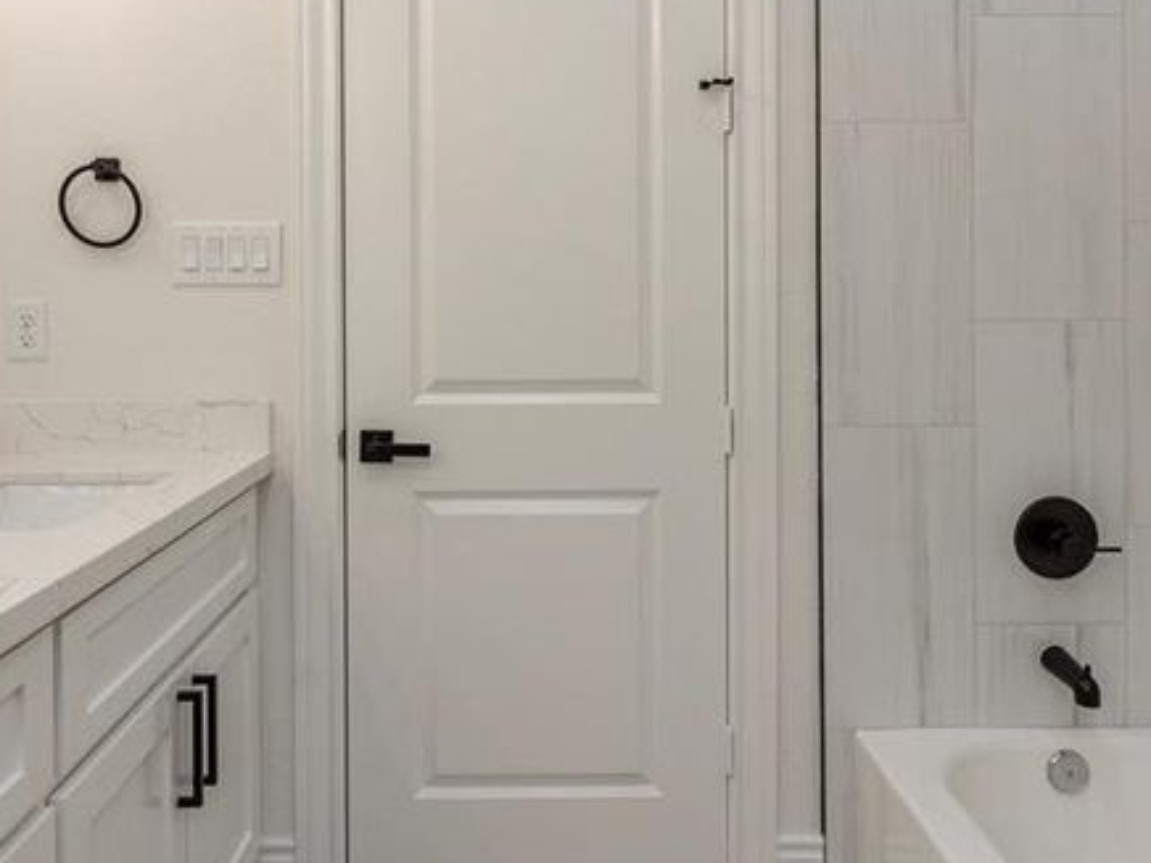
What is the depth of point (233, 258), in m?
2.037
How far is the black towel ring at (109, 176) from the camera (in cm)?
201.7
